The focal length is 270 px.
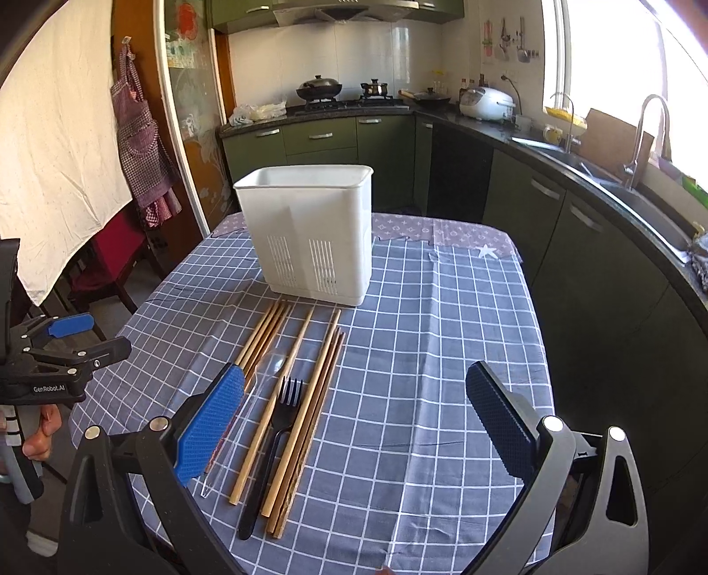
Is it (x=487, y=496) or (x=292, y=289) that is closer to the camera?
(x=487, y=496)

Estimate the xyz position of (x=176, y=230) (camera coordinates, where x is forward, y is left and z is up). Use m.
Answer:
(1.246, 0.962, 0.336)

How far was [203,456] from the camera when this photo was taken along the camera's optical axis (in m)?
0.067

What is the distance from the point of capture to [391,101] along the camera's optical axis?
5.273ft

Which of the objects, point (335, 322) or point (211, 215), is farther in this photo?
point (211, 215)

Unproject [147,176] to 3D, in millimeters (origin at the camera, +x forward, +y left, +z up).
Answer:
(931, 962, 543)

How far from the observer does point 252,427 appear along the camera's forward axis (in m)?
0.227

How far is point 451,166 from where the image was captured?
1.236 metres

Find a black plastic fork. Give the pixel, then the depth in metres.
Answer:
[277,438], 0.216 metres

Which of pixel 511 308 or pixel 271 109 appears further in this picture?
pixel 271 109

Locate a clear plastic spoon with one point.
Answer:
[261, 385]

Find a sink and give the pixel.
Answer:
[620,186]

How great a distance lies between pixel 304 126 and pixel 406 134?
671 mm

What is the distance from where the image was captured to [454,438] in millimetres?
209

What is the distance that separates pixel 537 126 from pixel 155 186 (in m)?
2.030

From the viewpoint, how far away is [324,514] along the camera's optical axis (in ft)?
0.548

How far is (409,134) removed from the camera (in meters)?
1.575

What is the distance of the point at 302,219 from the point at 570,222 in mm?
737

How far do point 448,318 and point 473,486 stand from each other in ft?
0.644

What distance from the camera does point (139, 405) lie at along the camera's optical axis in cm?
23.4
